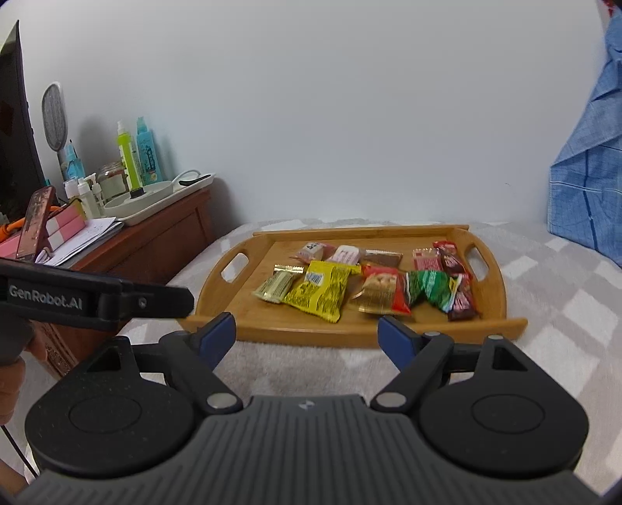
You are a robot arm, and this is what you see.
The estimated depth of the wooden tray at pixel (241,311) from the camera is 34.2 centimetres.
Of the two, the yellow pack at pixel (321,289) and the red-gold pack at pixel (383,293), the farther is the yellow pack.
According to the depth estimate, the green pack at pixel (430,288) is 28.0 centimetres from the camera.
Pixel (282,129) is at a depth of 61.1 centimetres.
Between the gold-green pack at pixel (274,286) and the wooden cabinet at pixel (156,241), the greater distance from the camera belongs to the wooden cabinet.
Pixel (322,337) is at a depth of 27.1 centimetres.
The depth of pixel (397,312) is 26.9 centimetres.
